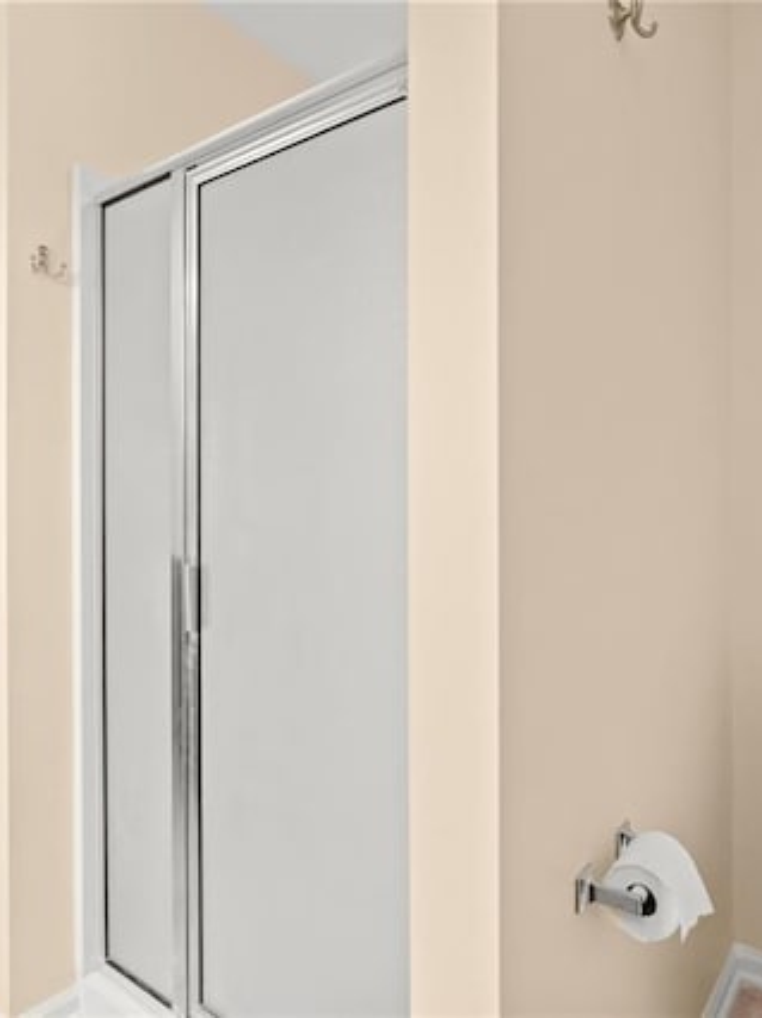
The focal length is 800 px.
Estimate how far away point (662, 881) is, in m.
1.099
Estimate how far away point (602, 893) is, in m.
1.088
